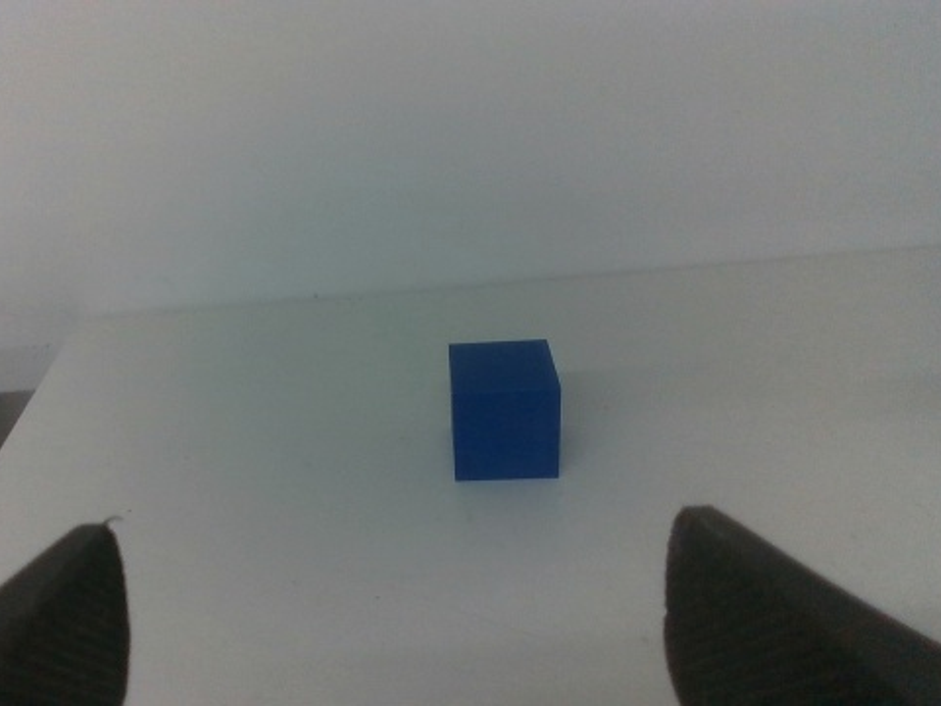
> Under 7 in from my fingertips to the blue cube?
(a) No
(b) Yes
(a) No
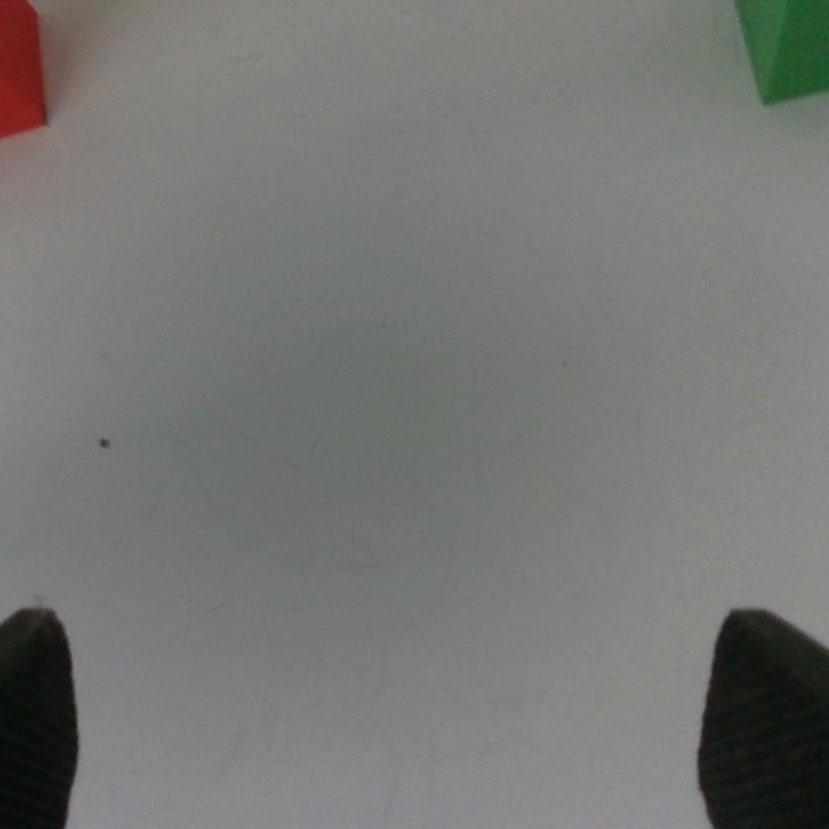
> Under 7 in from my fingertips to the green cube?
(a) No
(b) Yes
(a) No
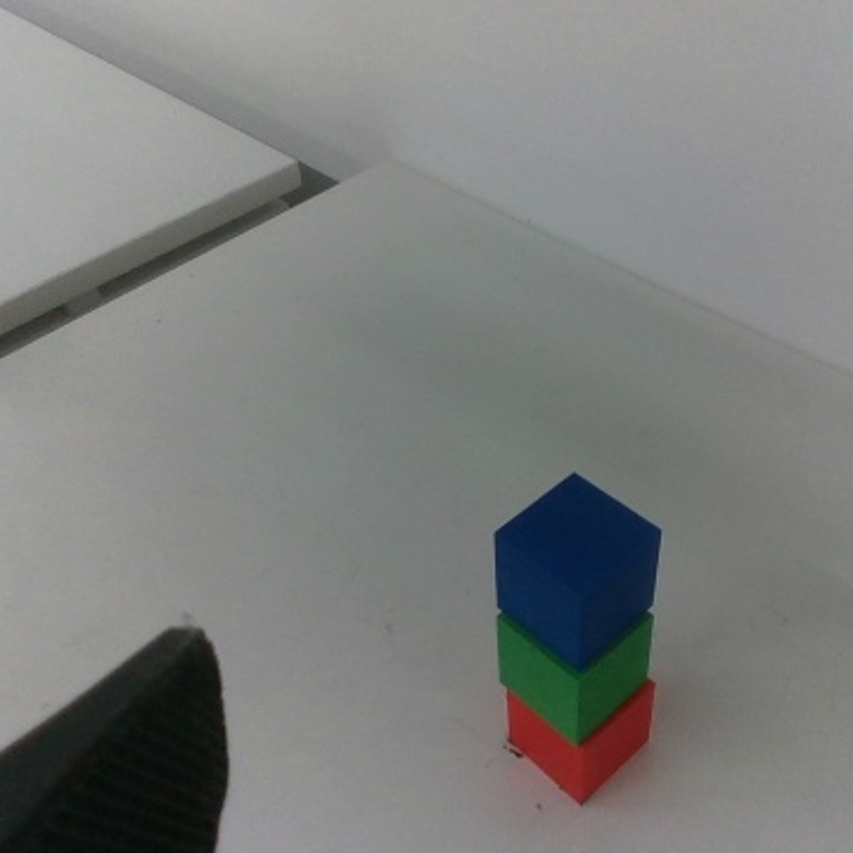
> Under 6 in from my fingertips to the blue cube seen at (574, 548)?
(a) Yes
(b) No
(b) No
